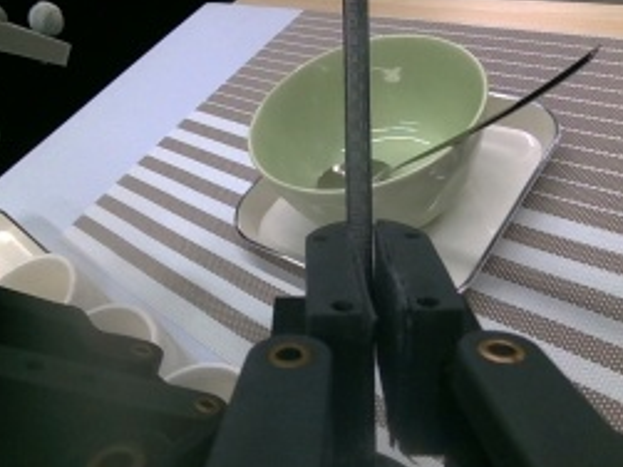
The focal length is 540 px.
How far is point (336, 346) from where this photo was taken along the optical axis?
7.9 cm

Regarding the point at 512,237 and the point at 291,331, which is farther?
the point at 512,237

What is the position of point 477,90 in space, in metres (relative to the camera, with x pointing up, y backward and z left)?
(0.069, -0.261, -0.081)

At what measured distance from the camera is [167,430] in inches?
3.45

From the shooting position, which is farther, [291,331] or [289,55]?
[289,55]

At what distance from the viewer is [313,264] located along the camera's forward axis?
0.300ft

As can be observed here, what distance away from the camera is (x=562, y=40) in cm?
35.8

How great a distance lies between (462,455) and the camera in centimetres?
7.3

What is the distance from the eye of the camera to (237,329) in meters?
0.29

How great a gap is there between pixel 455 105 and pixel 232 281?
15.9cm

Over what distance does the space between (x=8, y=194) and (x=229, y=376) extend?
362 mm

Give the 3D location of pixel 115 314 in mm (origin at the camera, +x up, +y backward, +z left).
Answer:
(-35, -236, 86)

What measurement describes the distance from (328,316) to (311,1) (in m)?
0.51

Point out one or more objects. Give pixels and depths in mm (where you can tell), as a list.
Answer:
- spoon (485,120)
- white square plate (512,147): 307 mm
- thin black chopstick (356,100): 117 mm
- green bowl (423,100): 307 mm

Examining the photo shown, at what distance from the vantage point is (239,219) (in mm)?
320

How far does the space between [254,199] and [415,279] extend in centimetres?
25.5

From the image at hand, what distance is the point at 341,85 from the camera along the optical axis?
0.32 m

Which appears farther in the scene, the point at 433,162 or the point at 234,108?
the point at 234,108
